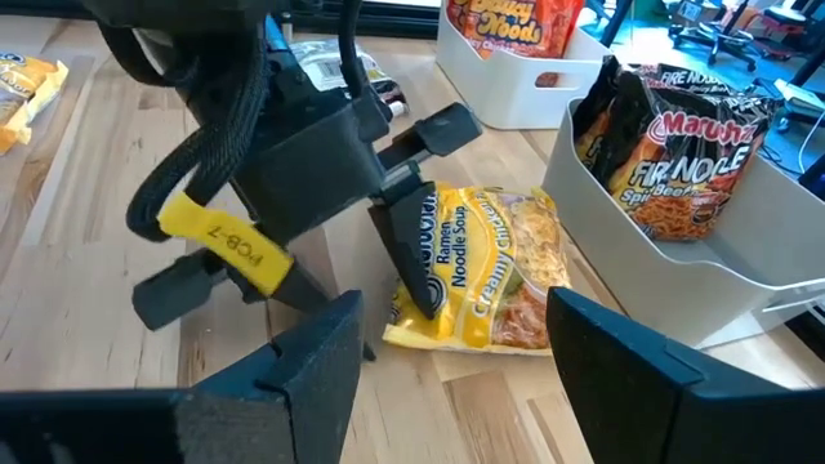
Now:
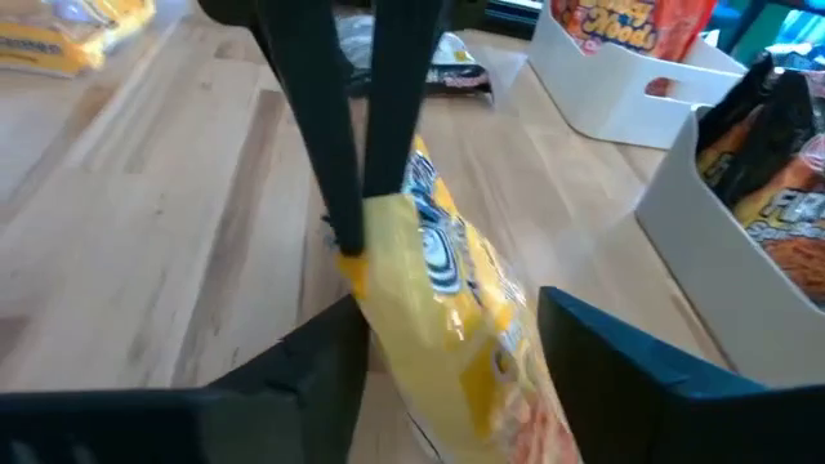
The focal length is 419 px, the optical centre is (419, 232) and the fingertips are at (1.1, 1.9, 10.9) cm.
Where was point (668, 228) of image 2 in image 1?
[565, 204]
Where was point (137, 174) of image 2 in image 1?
[95, 242]
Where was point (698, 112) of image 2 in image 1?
[571, 107]
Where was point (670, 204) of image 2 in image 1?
[564, 183]
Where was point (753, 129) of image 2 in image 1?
[612, 117]
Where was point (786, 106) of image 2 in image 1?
[630, 98]
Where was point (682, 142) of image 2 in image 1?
[564, 132]
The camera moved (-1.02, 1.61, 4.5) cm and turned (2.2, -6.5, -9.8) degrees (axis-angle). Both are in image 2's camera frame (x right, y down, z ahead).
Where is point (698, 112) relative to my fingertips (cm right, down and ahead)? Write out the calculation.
Match in image 1: (571, 107)
Lens distortion: small
Corrected for the turn = (571, 107) rotated by (-2.2, 6.5, 9.8) degrees = (644, 151)
Parallax in x = 644 - 698 = -54 px
Pixels from centre = 644 - 419 = 225 px
Depth = (focal length * move right - pixels from centre * move ahead) / parallax = (419 * (-1.02) - 225 * 4.5) / (-54) = (-427.38 - 1012.5) / (-54) = -1439.88 / (-54) = 26.7 cm
Right of the camera = (x - centre x) * depth / focal length = (698 - 419) * 26.7 / 419 = 17.8 cm
Down from the camera = (y - centre y) * depth / focal length = (112 - 232) * 26.7 / 419 = -7.6 cm
From the fingertips = (right, down, depth) - fingertips = (17.8, -7.6, 26.7) - (1.1, 1.9, 10.9) = (16.7, -9.5, 15.8) cm
Would the fingertips close on that exact spot? no
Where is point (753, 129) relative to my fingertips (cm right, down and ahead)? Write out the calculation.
Match in image 1: (612, 117)
Lens distortion: small
Corrected for the turn = (612, 117) rotated by (-2.2, 6.5, 9.8) degrees = (688, 168)
Parallax in x = 688 - 753 = -65 px
Pixels from centre = 688 - 419 = 269 px
Depth = (focal length * move right - pixels from centre * move ahead) / parallax = (419 * (-1.02) - 269 * 4.5) / (-65) = (-427.38 - 1210.5) / (-65) = -1637.88 / (-65) = 25.2 cm
Right of the camera: about 20.3 cm
Down from the camera: about -6.3 cm
From the fingertips = (right, down, depth) - fingertips = (20.3, -6.3, 25.2) - (1.1, 1.9, 10.9) = (19.2, -8.2, 14.3) cm
Would the fingertips close on that exact spot? no
